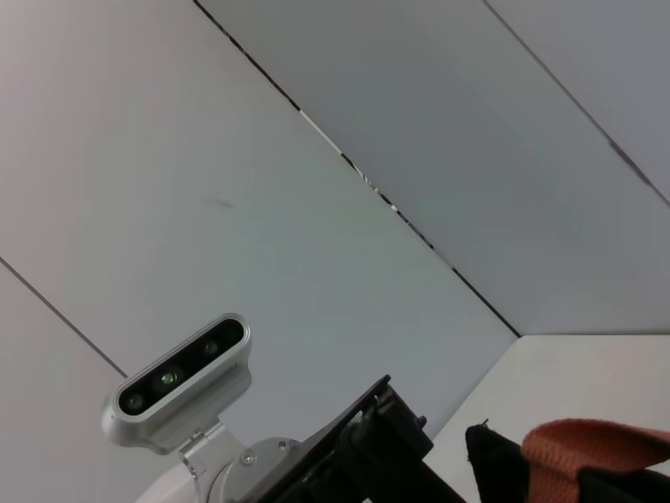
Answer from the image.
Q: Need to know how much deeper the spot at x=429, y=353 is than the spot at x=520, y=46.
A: Roughly 38.4 centimeters farther from the camera.
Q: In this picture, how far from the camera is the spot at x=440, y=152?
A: The depth is 71.9 centimeters.
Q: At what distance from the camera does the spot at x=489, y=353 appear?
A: Its depth is about 92.5 centimeters.
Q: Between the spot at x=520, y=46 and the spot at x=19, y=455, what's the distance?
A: That's roughly 71.3 centimeters.
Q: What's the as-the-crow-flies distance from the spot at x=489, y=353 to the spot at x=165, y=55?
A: ~61.3 centimeters
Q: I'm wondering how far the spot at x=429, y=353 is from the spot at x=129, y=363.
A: They're about 40.6 centimeters apart.
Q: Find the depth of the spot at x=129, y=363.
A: Approximately 80.6 centimeters.
